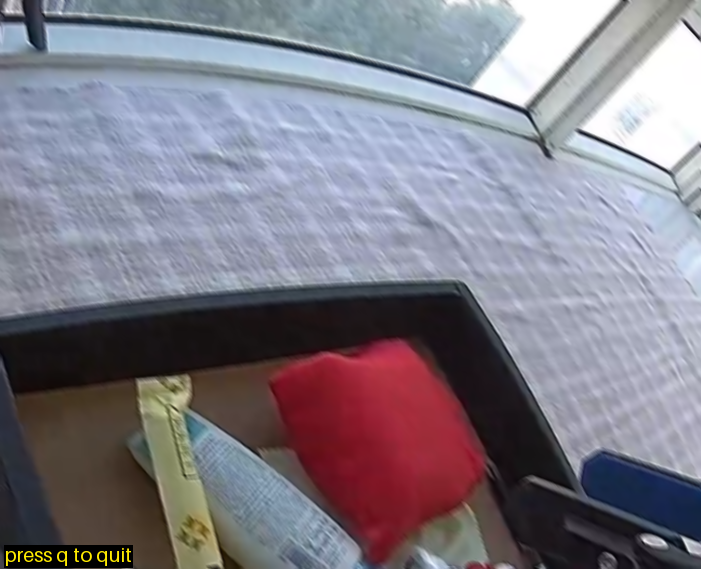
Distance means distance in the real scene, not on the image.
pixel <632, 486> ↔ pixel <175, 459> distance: 17.6 centimetres
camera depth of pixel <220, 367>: 34.1 centimetres
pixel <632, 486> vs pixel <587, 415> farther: pixel <587, 415>
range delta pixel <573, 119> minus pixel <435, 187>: 27.1 centimetres
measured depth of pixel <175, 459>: 25.3 centimetres
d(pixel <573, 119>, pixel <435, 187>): 39.3 centimetres
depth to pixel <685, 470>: 59.8 centimetres
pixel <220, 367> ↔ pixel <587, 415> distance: 33.6 centimetres
